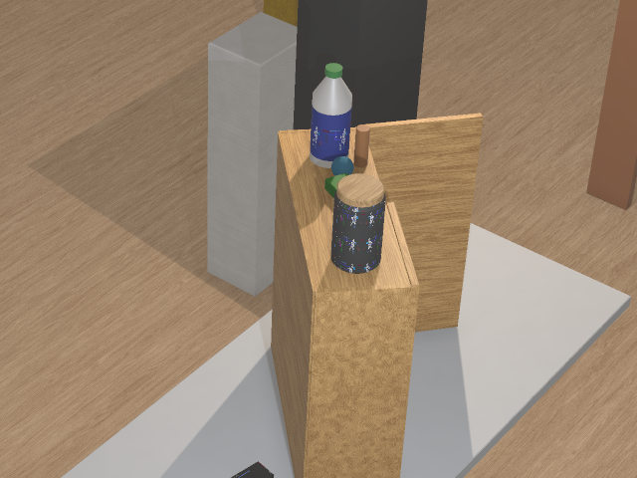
### What distance is the bottle seen at (330,119) from the camera at?
2.83 m.

### Find the depth of the cylinder seen at (361,145).
2.87 m.

### What is the distance between the camera and the jar seen at (357,223)?
2.59 m.

### Which object lies further away from the lens, point (444,323) or point (137,132)?
Point (137,132).

### Quick one: depth of the ball seen at (341,165)?
2.84 m.

### What's the distance from my viewpoint to point (303,115)?
4.18 m.

